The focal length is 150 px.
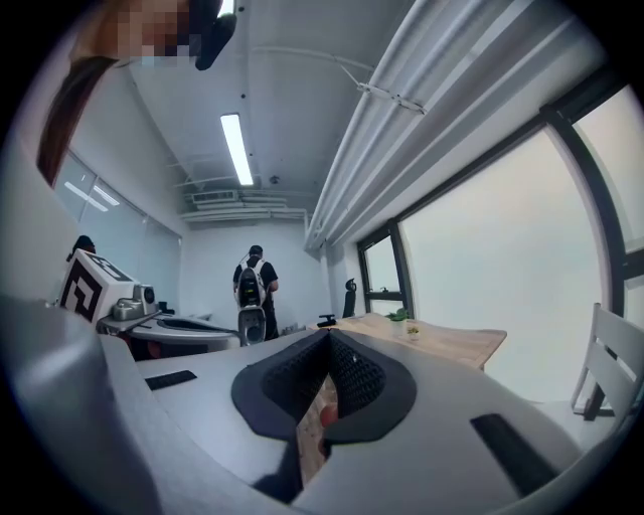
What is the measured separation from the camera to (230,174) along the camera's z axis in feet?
7.987

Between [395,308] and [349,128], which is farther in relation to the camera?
[395,308]

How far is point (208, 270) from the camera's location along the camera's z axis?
2.862m

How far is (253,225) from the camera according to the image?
3.297 metres

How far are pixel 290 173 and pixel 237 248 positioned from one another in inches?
78.11

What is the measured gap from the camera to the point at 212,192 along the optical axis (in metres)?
2.476

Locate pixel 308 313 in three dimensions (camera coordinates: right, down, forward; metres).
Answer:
(-0.439, 1.181, 3.077)

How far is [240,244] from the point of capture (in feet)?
10.312

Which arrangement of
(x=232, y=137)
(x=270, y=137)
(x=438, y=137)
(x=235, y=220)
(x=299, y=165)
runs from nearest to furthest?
1. (x=438, y=137)
2. (x=232, y=137)
3. (x=270, y=137)
4. (x=299, y=165)
5. (x=235, y=220)

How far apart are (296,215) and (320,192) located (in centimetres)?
75.5

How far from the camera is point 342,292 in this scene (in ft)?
9.000

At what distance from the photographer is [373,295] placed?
2.261 meters

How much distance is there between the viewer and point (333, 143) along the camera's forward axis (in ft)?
7.107

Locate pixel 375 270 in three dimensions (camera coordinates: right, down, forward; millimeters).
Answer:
(706, 194, 2250)

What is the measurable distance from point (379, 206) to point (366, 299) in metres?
1.538

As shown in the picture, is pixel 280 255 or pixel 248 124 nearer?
pixel 248 124

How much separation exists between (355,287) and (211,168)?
329.7cm
